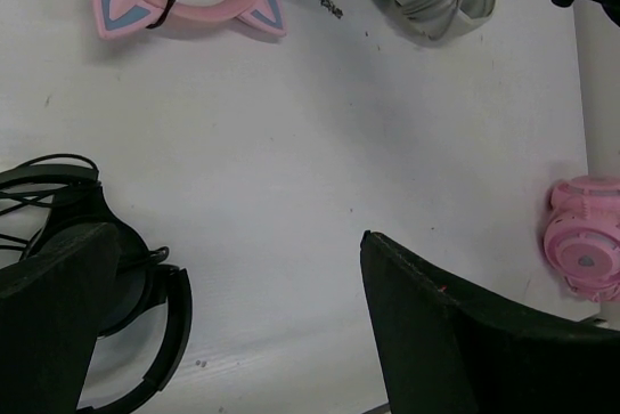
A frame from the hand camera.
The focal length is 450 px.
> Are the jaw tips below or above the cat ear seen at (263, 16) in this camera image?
below
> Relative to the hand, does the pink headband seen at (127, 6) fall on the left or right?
left
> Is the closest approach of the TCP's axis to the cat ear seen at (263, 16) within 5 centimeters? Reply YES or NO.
NO
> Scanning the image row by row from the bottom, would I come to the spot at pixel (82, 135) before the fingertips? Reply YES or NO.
NO
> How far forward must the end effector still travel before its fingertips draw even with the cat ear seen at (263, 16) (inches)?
approximately 9.9 inches
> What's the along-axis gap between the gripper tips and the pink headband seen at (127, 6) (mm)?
approximately 175 millimeters
